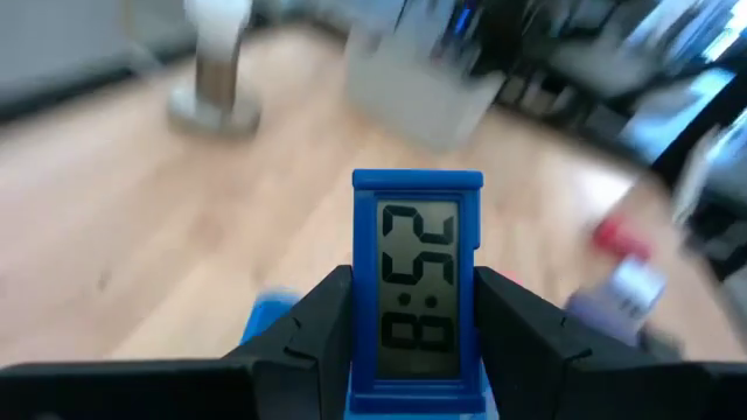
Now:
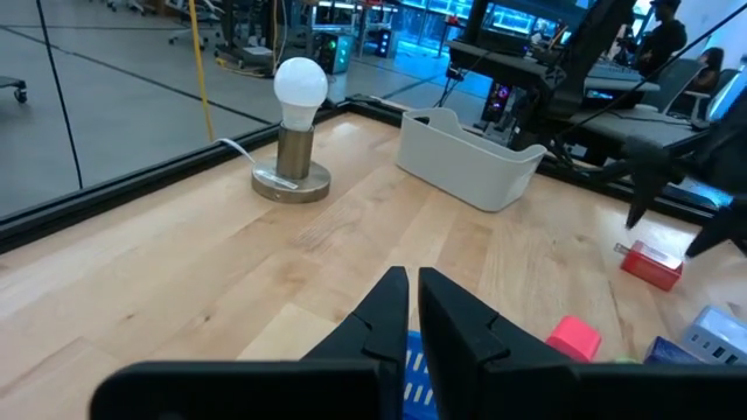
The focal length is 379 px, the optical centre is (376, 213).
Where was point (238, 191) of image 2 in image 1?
[151, 121]
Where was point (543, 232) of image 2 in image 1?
[487, 178]
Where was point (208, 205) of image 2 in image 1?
[110, 140]
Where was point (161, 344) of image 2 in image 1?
[44, 317]
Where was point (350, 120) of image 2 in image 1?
[294, 34]
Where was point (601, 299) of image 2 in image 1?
[532, 252]
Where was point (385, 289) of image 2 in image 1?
on the gripper
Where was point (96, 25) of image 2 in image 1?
out of view
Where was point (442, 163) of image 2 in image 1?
[390, 97]
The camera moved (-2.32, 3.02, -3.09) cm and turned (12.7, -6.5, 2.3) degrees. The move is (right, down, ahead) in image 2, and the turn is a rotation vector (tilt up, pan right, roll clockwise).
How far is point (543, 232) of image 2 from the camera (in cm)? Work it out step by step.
In image 1: (487, 178)
Lens distortion: small
Without the rotation = (487, 178) rotated by (-12.7, 6.5, -2.3) degrees = (536, 257)
Shift in y = 257 - 232 = 25 px
Pixels from centre = 257 - 213 = 44 px
Depth = (focal length × move down - pixels from centre × move ahead) / shift = (379 × 3.02 - 44 × (-3.09)) / 25 = (1144.58 - (-135.96)) / 25 = 1280.54 / 25 = 51.2 cm
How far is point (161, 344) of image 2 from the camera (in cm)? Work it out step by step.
In image 1: (44, 317)
Lens distortion: small
Without the rotation = (44, 317) rotated by (-12.7, 6.5, -2.3) degrees = (94, 413)
Shift in y = 413 - 344 = 69 px
Pixels from centre = 413 - 213 = 200 px
Depth = (focal length × move down - pixels from centre × move ahead) / shift = (379 × 3.02 - 200 × (-3.09)) / 69 = (1144.58 - (-618)) / 69 = 1762.58 / 69 = 25.5 cm
